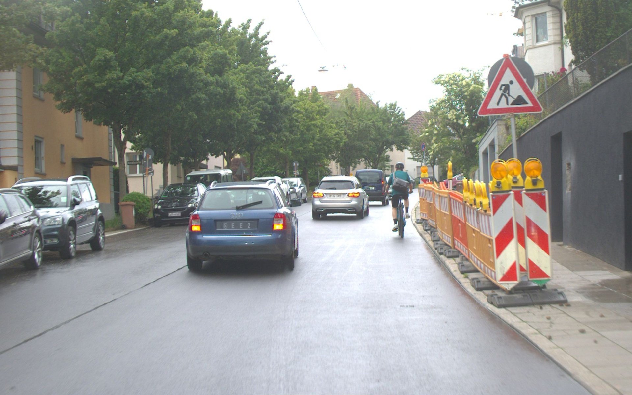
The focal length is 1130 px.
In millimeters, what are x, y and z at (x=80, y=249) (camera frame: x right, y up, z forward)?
(-4647, -1114, 22456)

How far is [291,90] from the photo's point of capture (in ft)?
225

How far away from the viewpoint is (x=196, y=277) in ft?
55.6

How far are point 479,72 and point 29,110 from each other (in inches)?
738

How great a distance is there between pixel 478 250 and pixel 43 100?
27061 mm

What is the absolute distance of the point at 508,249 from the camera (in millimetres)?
12900

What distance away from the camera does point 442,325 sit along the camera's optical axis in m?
11.5

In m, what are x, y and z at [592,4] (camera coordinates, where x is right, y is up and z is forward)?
(8.11, 5.47, 32.79)

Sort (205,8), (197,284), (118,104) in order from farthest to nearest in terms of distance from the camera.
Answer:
1. (205,8)
2. (118,104)
3. (197,284)

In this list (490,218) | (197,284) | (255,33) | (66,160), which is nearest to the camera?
(490,218)

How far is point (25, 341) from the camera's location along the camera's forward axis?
10.6m

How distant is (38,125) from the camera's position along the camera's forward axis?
40.3 metres

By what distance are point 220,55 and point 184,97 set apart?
6.02 metres

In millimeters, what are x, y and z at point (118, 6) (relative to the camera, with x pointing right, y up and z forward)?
(-6689, 6373, 38734)

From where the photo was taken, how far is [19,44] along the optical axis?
23.2 m

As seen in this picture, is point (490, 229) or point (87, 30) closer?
point (490, 229)

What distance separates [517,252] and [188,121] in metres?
32.9

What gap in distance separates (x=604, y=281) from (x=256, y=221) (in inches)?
203

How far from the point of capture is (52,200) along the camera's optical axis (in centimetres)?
2433

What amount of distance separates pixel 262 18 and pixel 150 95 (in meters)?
19.7

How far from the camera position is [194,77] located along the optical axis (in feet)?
131

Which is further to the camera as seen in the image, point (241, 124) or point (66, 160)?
point (241, 124)

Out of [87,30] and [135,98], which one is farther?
[135,98]
